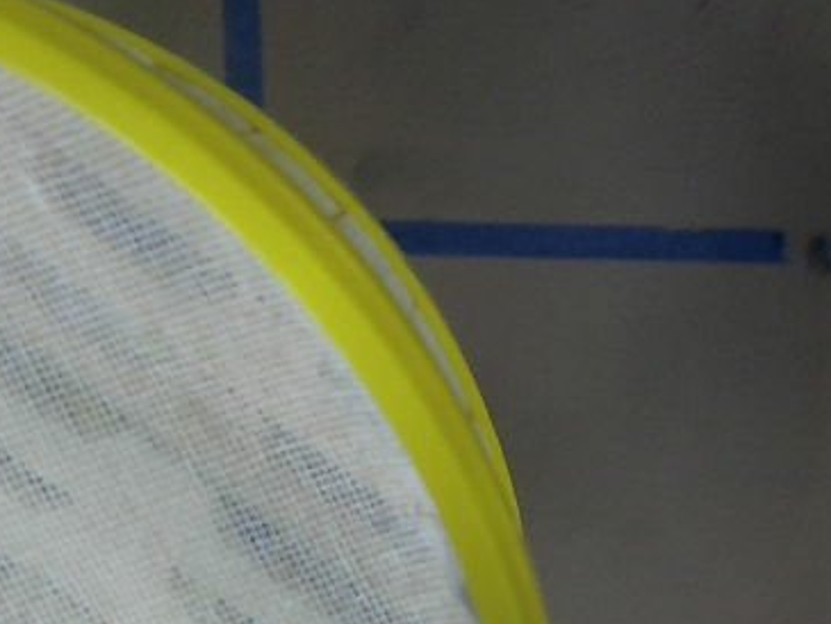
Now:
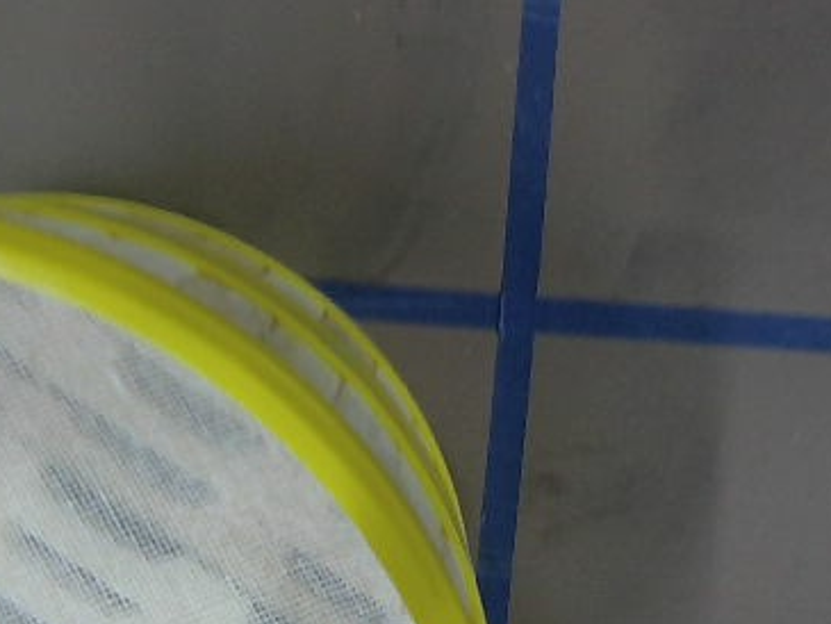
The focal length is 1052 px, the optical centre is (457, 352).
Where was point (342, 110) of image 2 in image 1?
hidden
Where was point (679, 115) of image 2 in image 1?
[393, 31]
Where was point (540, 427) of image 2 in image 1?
hidden
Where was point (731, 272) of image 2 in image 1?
[457, 183]
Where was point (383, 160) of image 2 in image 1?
hidden
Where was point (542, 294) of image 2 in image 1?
hidden
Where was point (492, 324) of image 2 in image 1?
hidden
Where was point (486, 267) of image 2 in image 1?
hidden
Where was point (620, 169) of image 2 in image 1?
[339, 88]
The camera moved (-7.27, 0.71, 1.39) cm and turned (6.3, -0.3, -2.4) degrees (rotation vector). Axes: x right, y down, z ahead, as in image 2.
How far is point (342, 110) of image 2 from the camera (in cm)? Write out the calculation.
In image 1: hidden, so can't triangulate
Depth by eye ≈ 27.9 cm
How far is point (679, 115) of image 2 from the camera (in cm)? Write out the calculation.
In image 1: (393, 31)
Lens distortion: small
Corrected for the turn = (393, 31) rotated by (-6.3, 0.3, 2.4) degrees = (411, 152)
Parallax in x = 411 − 679 = -268 px
Pixels from centre = 411 − 457 = -46 px
Depth = (focal length × move right − pixels from centre × move ahead) / parallax = (1052 × (-7.27) − (-46) × 1.39) / (-268) = (-7648.04 − (-63.94)) / (-268) = -7584.1 / (-268) = 28.3 cm
